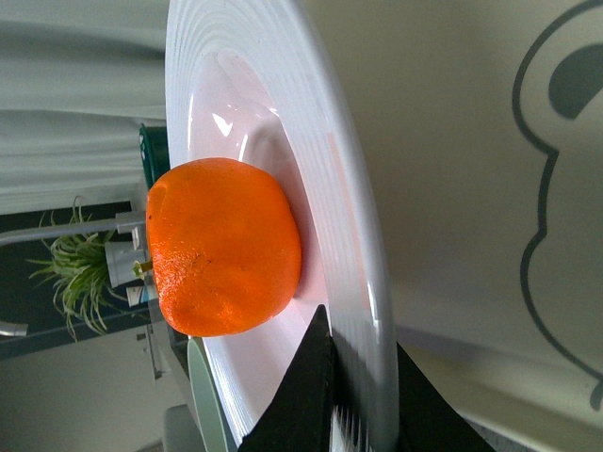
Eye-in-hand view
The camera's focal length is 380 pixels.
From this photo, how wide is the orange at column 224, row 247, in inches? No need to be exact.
2 inches
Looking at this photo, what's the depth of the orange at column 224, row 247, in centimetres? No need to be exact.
13 centimetres
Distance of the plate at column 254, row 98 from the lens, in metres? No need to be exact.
0.16 metres
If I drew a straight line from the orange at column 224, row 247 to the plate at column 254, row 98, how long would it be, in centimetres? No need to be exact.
7 centimetres
